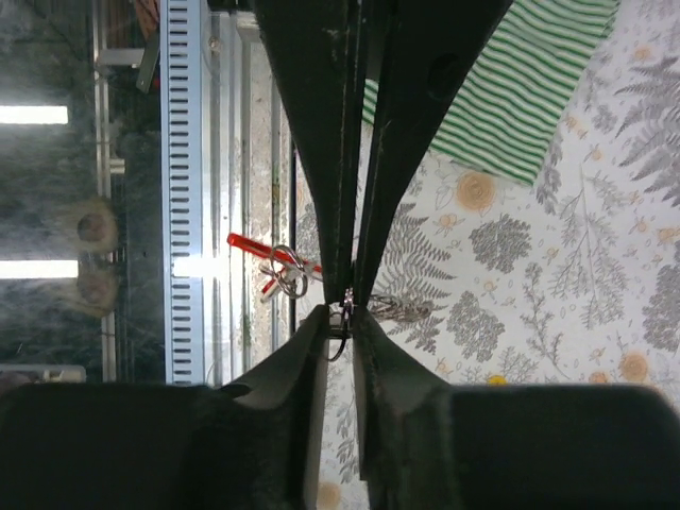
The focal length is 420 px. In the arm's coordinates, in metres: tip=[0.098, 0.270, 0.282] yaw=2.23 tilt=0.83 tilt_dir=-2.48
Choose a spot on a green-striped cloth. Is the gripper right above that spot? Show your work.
Green-striped cloth: pixel (499, 126)
Where the gripper would land: (341, 311)
Gap right in the image ≈ 0.151 m
Gap up in the image ≈ 0.137 m
Image right, in the arm's axes = (cos(yaw), sin(yaw)) = (cos(2.23), sin(2.23)) = (-0.612, 0.790)
Image up, in the arm's axes = (-sin(yaw), cos(yaw)) = (-0.790, -0.612)
Move = gap right × image right + gap up × image up = 0.151 × (-0.612, 0.790) + 0.137 × (-0.790, -0.612) = (-0.201, 0.035) m
New position = tip + move = (0.098, 0.270) + (-0.201, 0.035) = (-0.103, 0.305) m
Length of the move = √((-0.201)² + 0.035²) = 0.204 m
Lined up (within 0.02 m)? 0.204 ≥ 0.02, so no
